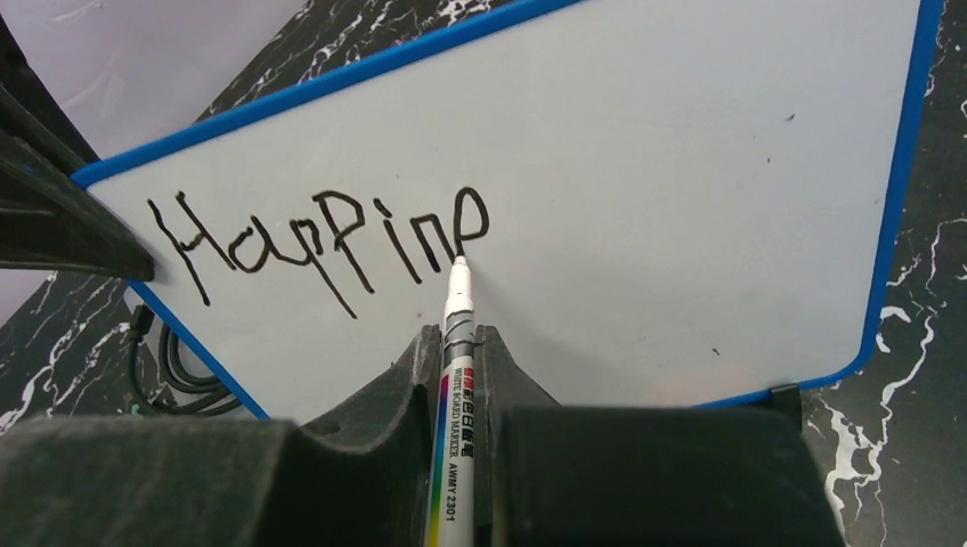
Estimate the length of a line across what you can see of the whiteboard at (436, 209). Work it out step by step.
Actual span ≈ 27.9 cm
Edges: (124, 223), (903, 189)
Apparent span = sqrt((903 - 124)^2 + (223 - 189)^2) = 780 px
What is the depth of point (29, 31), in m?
0.487
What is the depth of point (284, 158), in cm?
16.7
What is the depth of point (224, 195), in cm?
17.5
